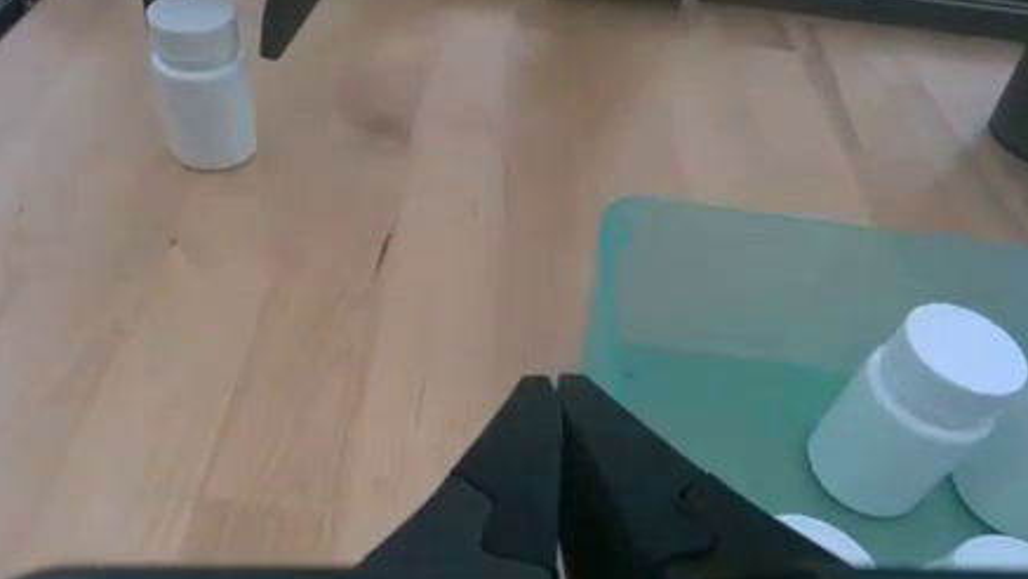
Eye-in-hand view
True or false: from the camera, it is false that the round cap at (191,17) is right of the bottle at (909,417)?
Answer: True.
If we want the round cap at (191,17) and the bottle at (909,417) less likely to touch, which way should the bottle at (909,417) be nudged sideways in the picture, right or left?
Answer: Right.
